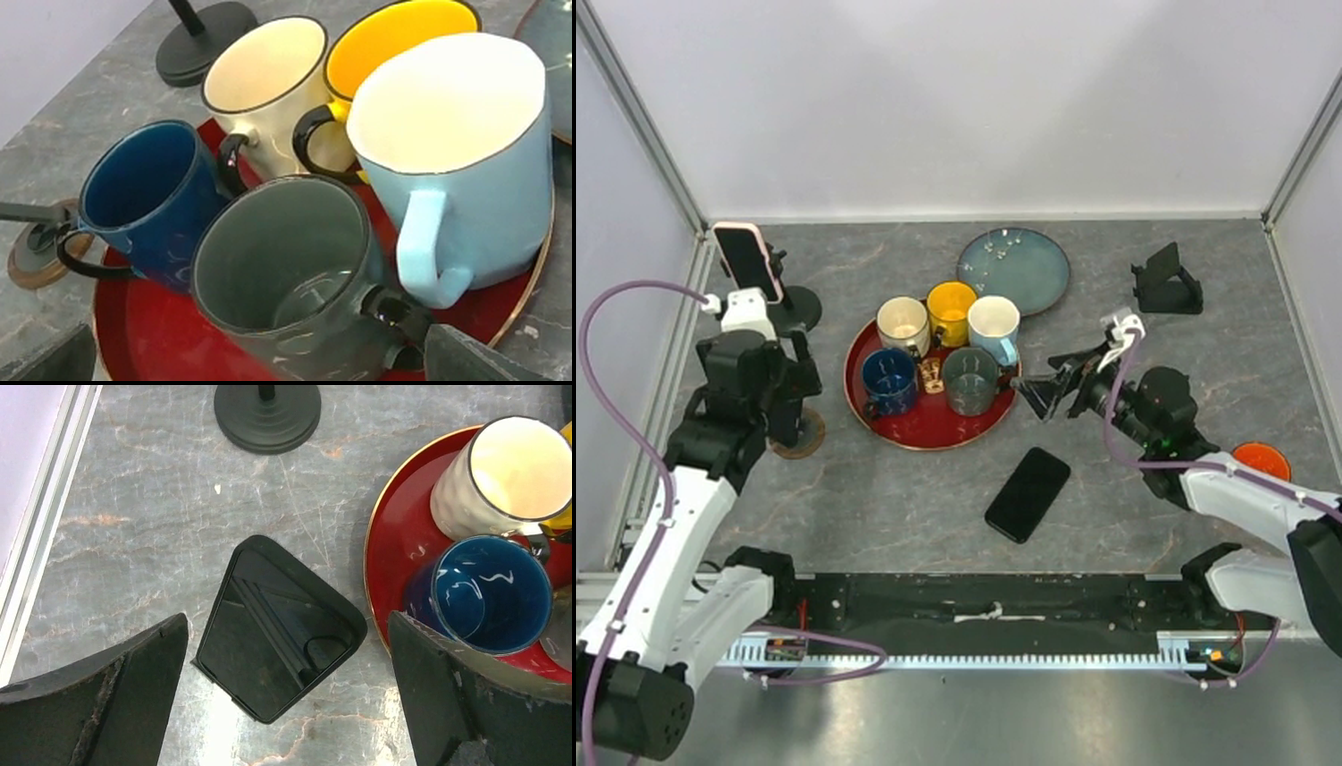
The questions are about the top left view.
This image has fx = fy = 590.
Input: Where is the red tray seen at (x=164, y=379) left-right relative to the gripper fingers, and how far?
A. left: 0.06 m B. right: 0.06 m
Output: A
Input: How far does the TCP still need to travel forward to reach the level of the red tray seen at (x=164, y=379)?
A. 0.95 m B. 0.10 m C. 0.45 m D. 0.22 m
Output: B
